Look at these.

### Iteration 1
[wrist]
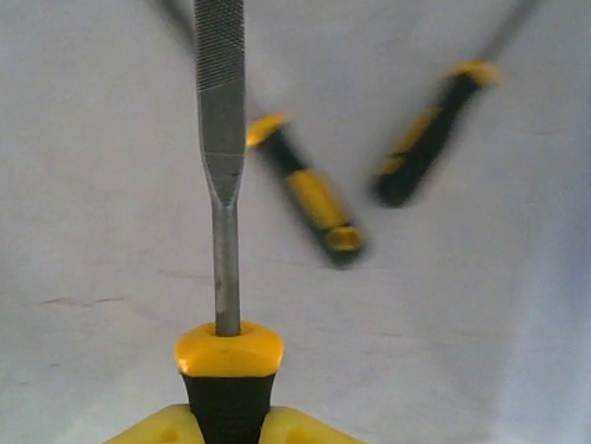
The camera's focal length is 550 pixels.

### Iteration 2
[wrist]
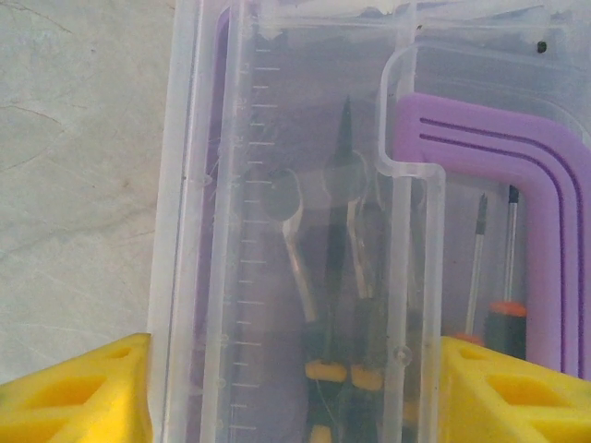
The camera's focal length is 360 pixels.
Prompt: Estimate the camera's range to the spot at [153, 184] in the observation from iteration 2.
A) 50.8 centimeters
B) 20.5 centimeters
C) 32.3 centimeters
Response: B) 20.5 centimeters


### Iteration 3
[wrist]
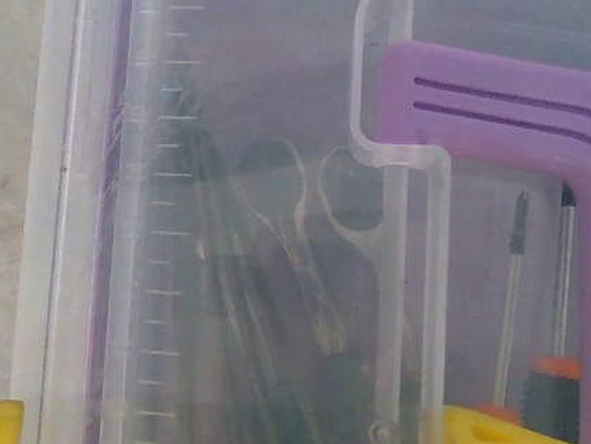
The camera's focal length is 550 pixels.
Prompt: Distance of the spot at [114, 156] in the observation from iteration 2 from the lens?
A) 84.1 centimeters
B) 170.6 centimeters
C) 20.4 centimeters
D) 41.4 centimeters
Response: C) 20.4 centimeters

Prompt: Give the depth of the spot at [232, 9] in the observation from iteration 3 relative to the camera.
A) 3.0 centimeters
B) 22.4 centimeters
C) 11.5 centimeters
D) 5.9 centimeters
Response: B) 22.4 centimeters

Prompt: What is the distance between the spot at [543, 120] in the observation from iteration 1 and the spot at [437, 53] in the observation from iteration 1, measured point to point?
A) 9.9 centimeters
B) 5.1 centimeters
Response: B) 5.1 centimeters

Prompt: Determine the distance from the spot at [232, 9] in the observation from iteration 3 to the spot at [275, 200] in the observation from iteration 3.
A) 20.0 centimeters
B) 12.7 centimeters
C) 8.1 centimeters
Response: C) 8.1 centimeters

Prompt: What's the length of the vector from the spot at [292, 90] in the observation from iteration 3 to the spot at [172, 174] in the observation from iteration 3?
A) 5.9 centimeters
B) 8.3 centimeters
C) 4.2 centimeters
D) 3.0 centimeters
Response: A) 5.9 centimeters

